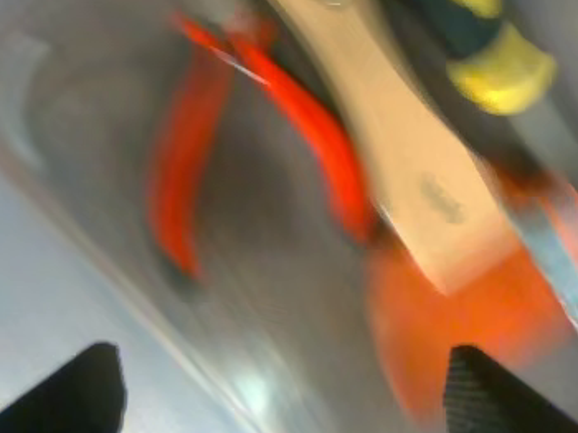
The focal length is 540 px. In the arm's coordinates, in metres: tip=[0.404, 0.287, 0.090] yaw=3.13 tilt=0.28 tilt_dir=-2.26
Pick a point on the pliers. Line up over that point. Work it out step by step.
Pliers: pixel (233, 52)
Going straight down, the gripper lands at: (234, 218)
Error right in the picture: about -0.001 m
Error up in the picture: about 0.056 m
Picture right, in the arm's axes = (cos(yaw), sin(yaw)) = (cos(3.13), sin(3.13)) = (-1.000, 0.012)
Picture up, in the arm's axes = (-sin(yaw), cos(yaw)) = (-0.012, -1.000)
Move = error right * picture right + error up * picture up = -0.001 * (-1.000, 0.012) + 0.056 * (-0.012, -1.000) = (0.000, -0.056) m
Target = tip + move = (0.404, 0.287) + (0.000, -0.056) = (0.404, 0.231) m
Distance to move = sqrt(0.000^2 + (-0.056)^2) = 0.056 m
Lined up before the move (within 0.02 m)? 0.056 >= 0.02, so no
